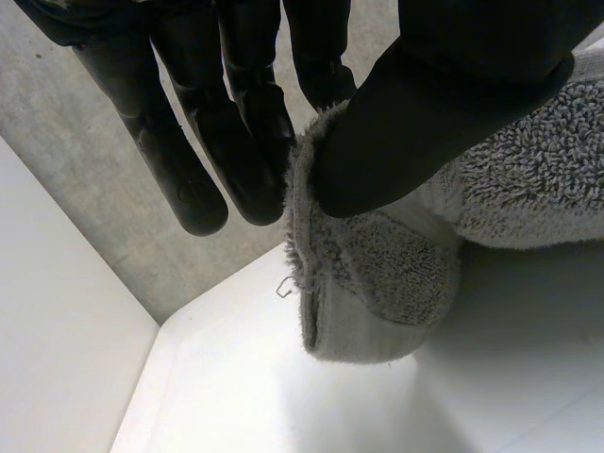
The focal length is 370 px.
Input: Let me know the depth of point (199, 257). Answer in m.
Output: 0.689
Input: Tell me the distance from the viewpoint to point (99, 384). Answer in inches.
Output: 17.8
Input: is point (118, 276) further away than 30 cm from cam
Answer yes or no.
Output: yes
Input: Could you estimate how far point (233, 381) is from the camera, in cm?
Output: 38.7
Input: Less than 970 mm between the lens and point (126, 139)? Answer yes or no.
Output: yes
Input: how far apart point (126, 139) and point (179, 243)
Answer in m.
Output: 0.201
